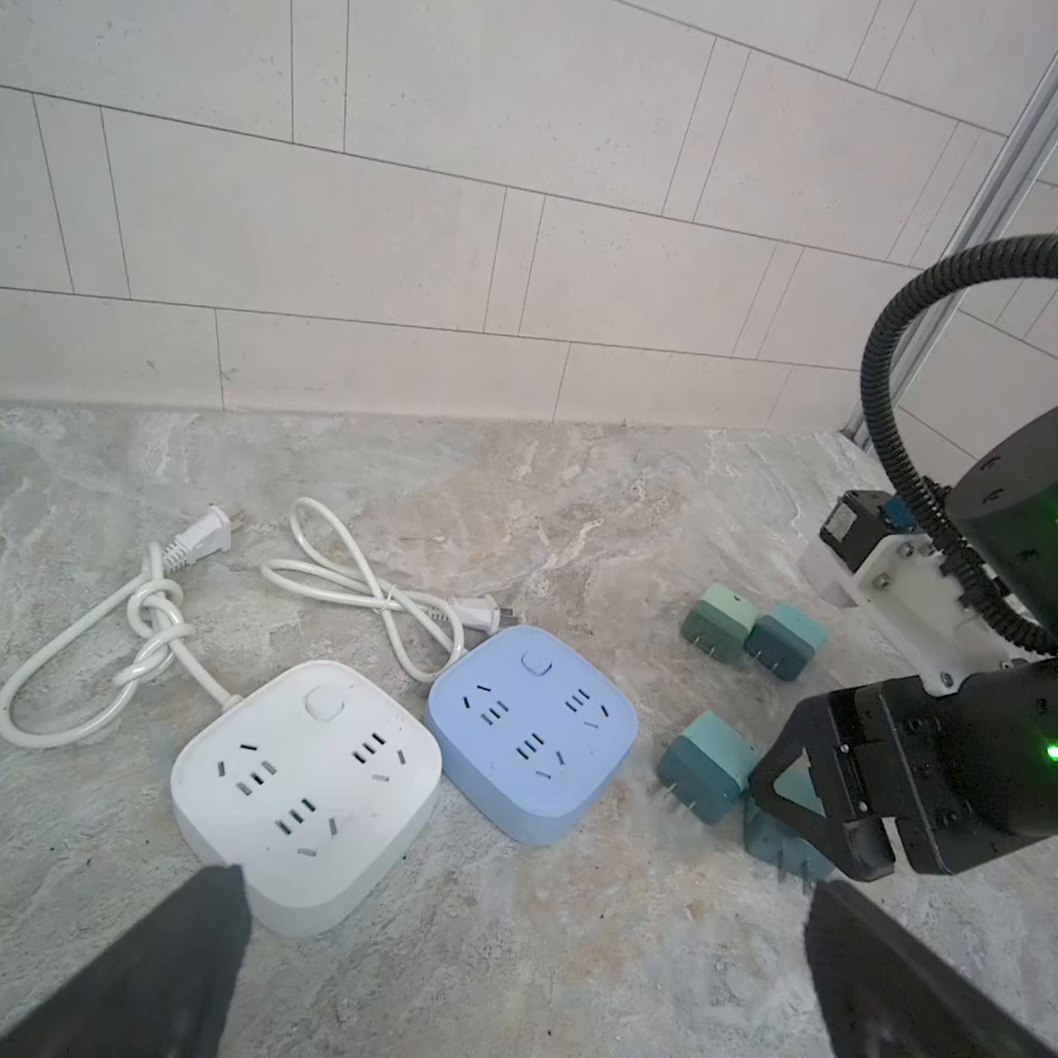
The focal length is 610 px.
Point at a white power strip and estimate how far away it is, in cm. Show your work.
Location: (307, 779)
Opposite edges: (234, 709), (386, 871)
Span in the image = sqrt((386 - 234)^2 + (871 - 709)^2) = 222 px
True span ≈ 10.0 cm
Distance = focal length * true span / span in the image = 610 * 10.0 / 222 = 27.5 cm
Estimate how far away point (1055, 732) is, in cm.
20.4
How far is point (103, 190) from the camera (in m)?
0.440
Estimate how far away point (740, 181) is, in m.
0.597
